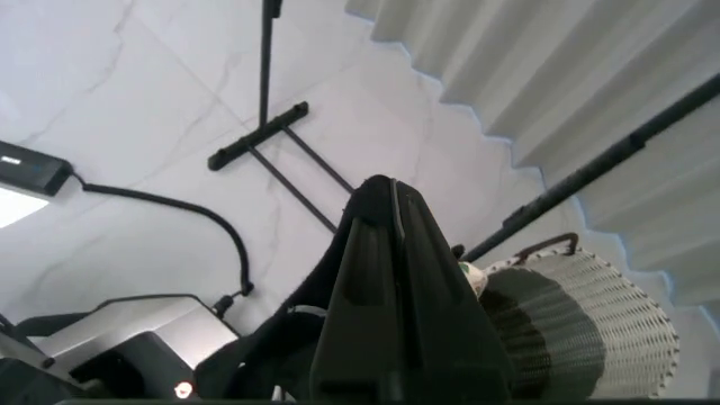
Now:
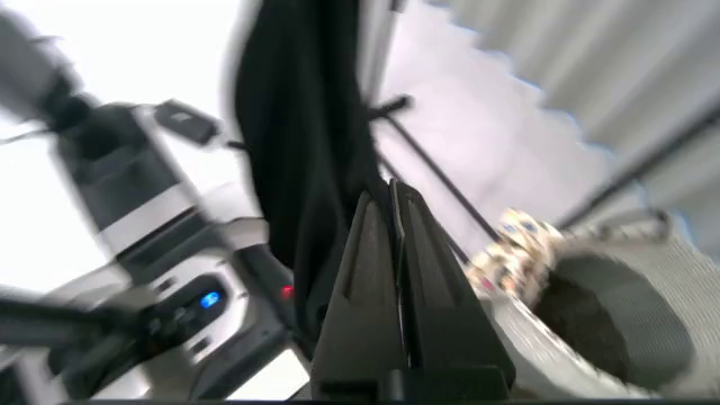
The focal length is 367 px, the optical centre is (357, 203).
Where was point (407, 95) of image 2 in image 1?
[305, 102]
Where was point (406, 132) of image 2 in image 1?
[308, 143]
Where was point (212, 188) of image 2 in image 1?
[73, 247]
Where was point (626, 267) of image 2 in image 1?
[540, 278]
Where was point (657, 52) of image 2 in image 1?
[544, 47]
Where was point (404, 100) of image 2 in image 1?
[300, 108]
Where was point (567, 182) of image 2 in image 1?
[475, 179]
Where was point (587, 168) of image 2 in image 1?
[491, 161]
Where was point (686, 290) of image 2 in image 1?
[593, 295]
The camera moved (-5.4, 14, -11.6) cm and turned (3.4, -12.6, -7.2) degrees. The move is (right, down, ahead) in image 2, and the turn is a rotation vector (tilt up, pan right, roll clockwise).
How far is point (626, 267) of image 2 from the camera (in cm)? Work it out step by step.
Same point in image 1: (540, 278)
Lens distortion: small
With the camera's turn undone = (540, 278) rotated by (-3.4, 12.6, 7.2) degrees = (645, 346)
Parallax in y = 346 − 267 = 79 px
Pixels from centre = 346 − 203 = 143 px
Depth = (focal length × move down − pixels from centre × move ahead) ÷ parallax = (367 × 14 − 143 × (-11.6)) ÷ 79 = (5138 − (-1658.8)) ÷ 79 = 6796.8 ÷ 79 = 86.0 cm
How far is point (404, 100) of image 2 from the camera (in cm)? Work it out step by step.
Same point in image 1: (300, 108)
Lens distortion: small
With the camera's turn undone = (300, 108) rotated by (-3.4, 12.6, 7.2) degrees = (392, 130)
Parallax in y = 130 − 100 = 30 px
Pixels from centre = 130 − 203 = -73 px
Depth = (focal length × move down − pixels from centre × move ahead) ÷ parallax = (367 × 14 − (-73) × (-11.6)) ÷ 30 = (5138 − 846.8) ÷ 30 = 4291.2 ÷ 30 = 143.0 cm
